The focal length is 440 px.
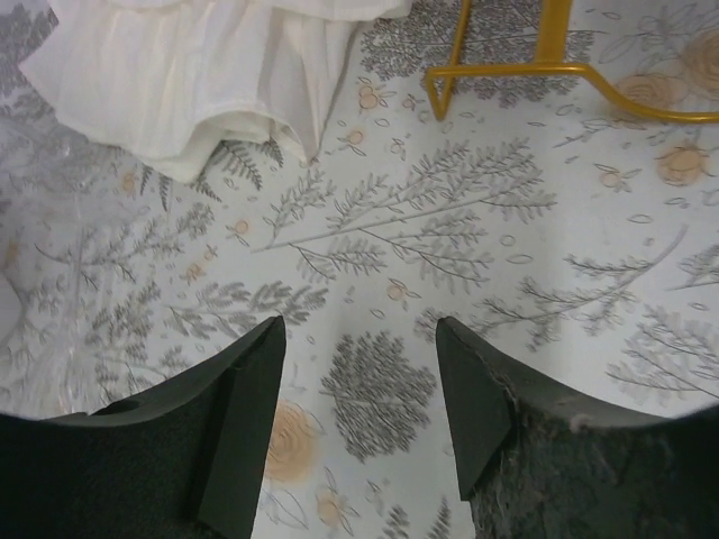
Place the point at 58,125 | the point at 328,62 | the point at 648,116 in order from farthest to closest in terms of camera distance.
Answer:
1. the point at 58,125
2. the point at 328,62
3. the point at 648,116

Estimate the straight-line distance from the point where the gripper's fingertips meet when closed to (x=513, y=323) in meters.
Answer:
0.093

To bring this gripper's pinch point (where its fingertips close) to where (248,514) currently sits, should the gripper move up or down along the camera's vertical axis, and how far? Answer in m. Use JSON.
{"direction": "down", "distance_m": 0.041}

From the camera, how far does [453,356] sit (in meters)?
0.129

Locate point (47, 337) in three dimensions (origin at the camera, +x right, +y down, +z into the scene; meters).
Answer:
(-0.220, 0.044, 0.303)

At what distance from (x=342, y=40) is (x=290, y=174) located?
0.278ft

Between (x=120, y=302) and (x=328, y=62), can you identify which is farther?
(x=120, y=302)

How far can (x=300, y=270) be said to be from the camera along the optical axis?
25.1cm

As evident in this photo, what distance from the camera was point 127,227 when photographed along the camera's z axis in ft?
0.992

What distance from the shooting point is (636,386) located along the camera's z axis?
18.6 cm

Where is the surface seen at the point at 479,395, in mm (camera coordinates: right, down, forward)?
(27, 28, 101)

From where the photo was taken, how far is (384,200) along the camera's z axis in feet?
0.800

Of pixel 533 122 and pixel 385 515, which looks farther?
pixel 533 122

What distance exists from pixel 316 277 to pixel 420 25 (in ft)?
0.540

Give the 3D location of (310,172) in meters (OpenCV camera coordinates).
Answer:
(-0.032, -0.061, 0.264)

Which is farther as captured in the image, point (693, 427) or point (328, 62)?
point (328, 62)

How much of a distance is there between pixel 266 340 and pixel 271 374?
12mm

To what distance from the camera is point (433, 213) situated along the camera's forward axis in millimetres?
233

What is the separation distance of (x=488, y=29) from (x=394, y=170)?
97 millimetres

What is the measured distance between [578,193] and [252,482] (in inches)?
7.48

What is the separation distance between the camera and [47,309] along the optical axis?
1.014ft

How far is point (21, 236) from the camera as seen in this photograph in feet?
1.102

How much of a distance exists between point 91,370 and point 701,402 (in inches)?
13.11

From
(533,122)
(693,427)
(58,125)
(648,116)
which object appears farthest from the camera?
(58,125)

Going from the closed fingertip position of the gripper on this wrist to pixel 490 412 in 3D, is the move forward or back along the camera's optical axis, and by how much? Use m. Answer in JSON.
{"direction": "back", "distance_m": 0.057}

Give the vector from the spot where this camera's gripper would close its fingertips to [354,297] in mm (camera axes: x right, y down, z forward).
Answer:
(-4, -7, 87)

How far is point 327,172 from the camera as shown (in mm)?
260
